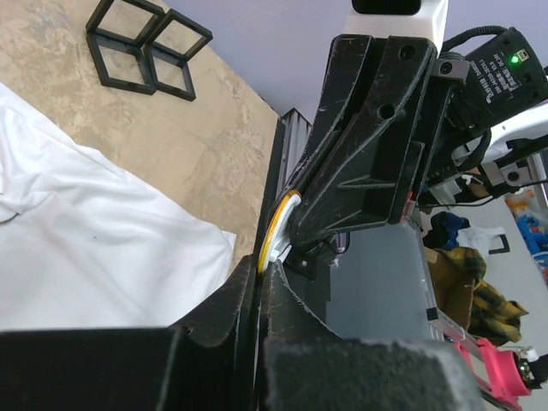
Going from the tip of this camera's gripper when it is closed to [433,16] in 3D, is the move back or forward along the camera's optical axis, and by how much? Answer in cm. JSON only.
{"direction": "forward", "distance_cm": 3.5}

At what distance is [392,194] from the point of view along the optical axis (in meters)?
0.191

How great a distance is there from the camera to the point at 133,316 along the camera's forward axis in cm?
30.3

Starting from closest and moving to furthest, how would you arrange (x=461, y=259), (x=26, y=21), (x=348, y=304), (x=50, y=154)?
(x=50, y=154), (x=26, y=21), (x=348, y=304), (x=461, y=259)

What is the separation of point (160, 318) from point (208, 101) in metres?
0.346

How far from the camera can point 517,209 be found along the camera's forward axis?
101.12 inches

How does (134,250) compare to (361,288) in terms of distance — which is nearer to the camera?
(134,250)

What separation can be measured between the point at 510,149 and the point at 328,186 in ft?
1.453

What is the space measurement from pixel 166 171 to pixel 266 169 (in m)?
0.206

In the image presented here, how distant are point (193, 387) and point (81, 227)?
0.999 feet

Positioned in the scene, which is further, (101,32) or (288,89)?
(288,89)

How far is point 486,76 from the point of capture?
22.3cm

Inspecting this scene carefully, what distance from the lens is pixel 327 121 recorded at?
0.578ft

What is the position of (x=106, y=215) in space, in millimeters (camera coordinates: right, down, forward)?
(-168, 7, 323)

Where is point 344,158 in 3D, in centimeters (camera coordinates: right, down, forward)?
(3.1, -2.3, 15.8)

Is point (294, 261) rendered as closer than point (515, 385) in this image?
Yes

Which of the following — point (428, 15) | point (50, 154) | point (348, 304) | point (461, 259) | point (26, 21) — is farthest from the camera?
point (461, 259)

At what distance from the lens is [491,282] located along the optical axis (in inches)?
87.92

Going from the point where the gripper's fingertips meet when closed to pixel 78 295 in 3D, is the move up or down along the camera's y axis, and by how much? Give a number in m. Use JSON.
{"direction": "down", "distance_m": 0.049}

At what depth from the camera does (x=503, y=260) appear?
2.302 m

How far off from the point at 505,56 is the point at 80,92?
1.301 ft

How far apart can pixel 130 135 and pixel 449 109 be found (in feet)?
1.093

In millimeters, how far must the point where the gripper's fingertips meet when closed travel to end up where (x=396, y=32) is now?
153

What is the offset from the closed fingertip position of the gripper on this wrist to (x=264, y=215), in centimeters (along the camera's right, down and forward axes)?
(-1.5, -1.3, 36.7)

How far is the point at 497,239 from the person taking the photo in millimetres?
2182

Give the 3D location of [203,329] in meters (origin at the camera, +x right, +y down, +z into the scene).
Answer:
(-0.016, 0.026, 0.071)

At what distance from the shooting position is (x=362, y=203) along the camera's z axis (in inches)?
7.83
